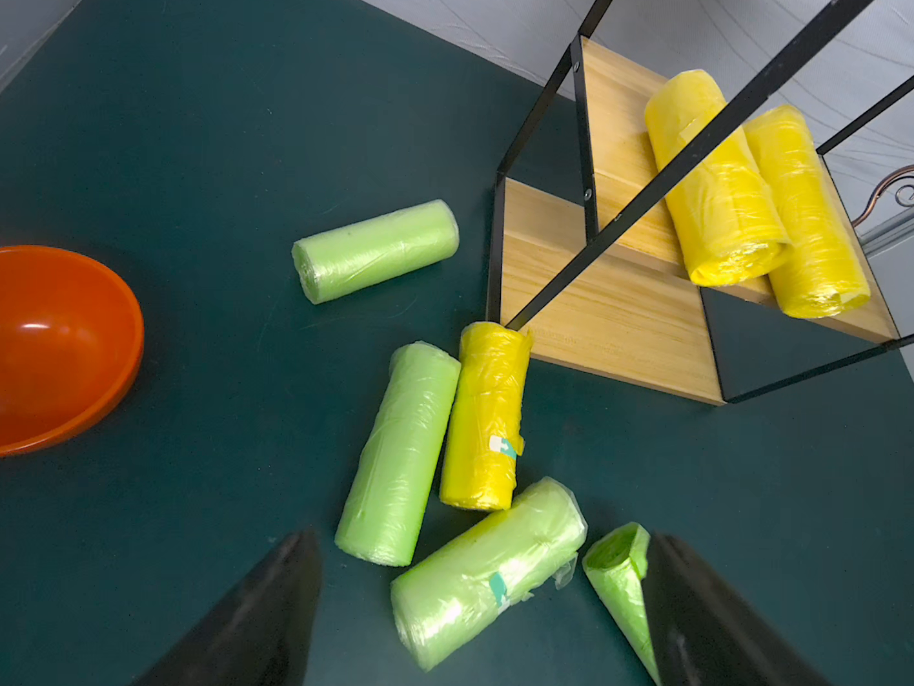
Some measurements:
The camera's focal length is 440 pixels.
How much does the light green roll at (485, 573) measure along its longest side? about 140 millimetres
Estimate depth: the outermost yellow roll at (820, 285). about 263 millimetres
